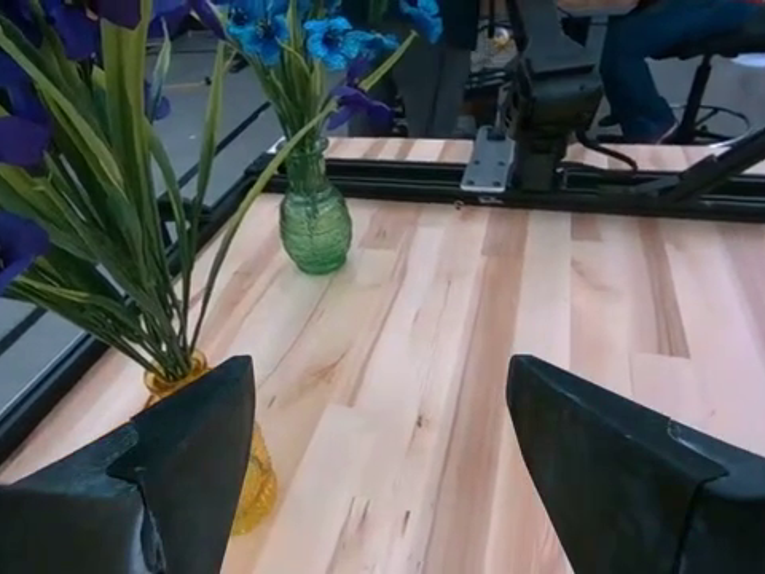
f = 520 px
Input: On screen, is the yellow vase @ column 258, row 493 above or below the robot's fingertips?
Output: Below.
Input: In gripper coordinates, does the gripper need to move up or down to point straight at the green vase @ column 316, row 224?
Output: Down.
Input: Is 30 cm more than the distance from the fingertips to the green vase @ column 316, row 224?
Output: No.
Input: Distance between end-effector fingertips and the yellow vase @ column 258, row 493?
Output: About 25.5 cm.
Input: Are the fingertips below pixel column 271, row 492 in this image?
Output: No.
